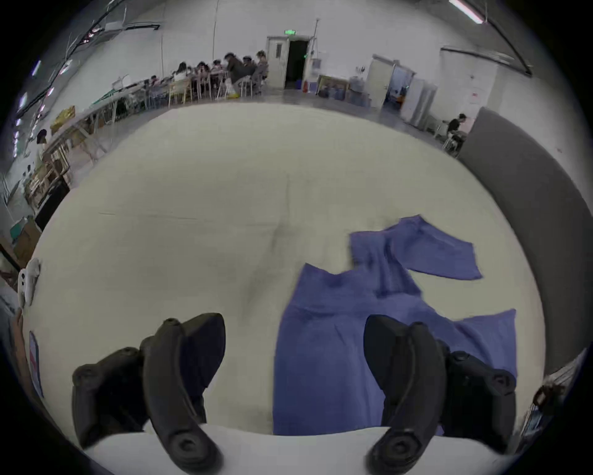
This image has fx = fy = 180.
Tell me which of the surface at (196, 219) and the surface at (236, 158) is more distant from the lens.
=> the surface at (236, 158)
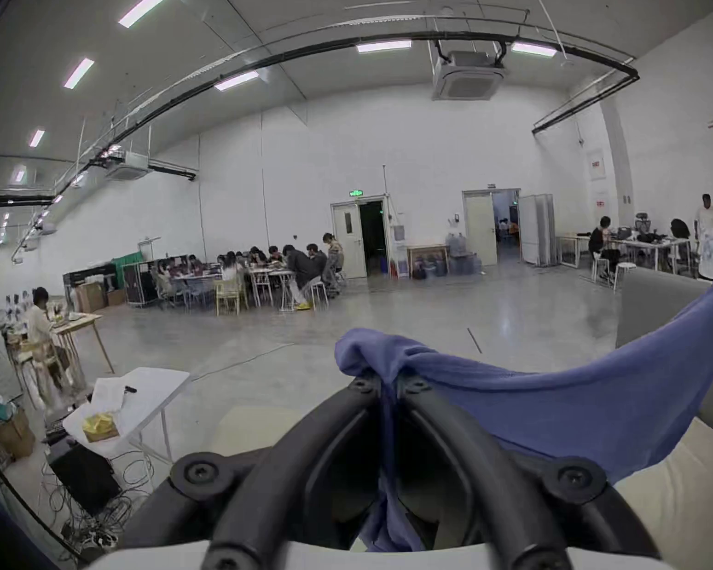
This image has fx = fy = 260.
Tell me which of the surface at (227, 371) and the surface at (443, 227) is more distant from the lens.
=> the surface at (443, 227)
